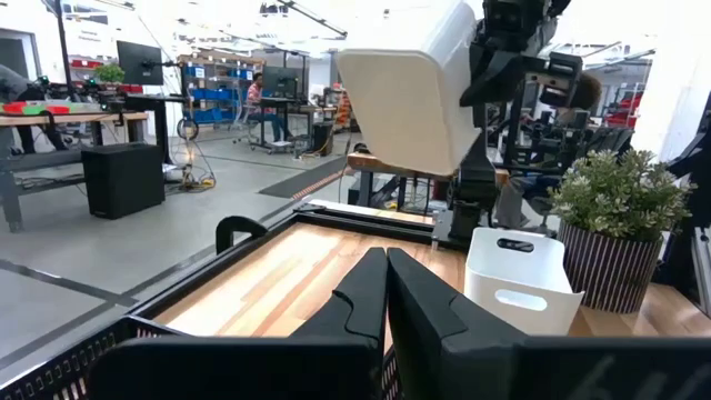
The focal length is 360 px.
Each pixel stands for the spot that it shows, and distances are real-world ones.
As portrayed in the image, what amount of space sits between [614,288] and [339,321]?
0.595 m

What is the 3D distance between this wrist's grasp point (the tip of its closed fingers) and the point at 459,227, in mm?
635

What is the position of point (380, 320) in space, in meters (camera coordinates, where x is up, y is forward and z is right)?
(-0.020, 0.063, 0.004)

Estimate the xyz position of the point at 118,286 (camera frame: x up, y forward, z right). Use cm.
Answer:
(-47.0, 201.5, -135.3)

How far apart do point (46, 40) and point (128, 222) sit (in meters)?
2.018

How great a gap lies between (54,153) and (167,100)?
1195 mm

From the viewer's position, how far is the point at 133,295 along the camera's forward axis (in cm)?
194.0

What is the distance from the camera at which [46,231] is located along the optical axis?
8.652ft

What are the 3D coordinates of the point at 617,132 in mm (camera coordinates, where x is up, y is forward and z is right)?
(424, 2150, 1566)

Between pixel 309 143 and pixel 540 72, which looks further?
pixel 309 143

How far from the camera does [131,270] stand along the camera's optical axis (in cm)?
218.6

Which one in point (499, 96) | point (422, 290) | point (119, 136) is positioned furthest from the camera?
point (119, 136)

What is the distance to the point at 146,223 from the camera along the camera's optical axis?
9.503ft

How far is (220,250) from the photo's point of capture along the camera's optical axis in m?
0.693

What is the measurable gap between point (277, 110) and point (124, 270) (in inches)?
150.93

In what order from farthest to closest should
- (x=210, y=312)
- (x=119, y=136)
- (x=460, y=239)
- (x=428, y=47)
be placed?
(x=119, y=136)
(x=460, y=239)
(x=210, y=312)
(x=428, y=47)

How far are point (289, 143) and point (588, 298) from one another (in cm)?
541.2

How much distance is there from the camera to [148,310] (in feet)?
1.453

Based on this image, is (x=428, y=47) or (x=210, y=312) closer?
(x=428, y=47)

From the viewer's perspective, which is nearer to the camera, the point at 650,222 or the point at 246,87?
the point at 650,222

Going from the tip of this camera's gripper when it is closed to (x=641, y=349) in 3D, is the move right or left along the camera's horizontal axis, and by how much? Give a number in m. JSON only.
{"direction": "right", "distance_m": 0.017}

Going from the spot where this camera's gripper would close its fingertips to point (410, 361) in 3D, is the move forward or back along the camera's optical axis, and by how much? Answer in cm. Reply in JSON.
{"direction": "back", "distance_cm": 3.3}

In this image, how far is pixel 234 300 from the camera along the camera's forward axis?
0.500m

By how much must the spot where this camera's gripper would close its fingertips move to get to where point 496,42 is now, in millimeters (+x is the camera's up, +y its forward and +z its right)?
(190, 271, 137)

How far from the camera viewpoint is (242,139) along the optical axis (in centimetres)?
606.2

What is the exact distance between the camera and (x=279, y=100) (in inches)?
207.63

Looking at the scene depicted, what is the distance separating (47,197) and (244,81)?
3019mm
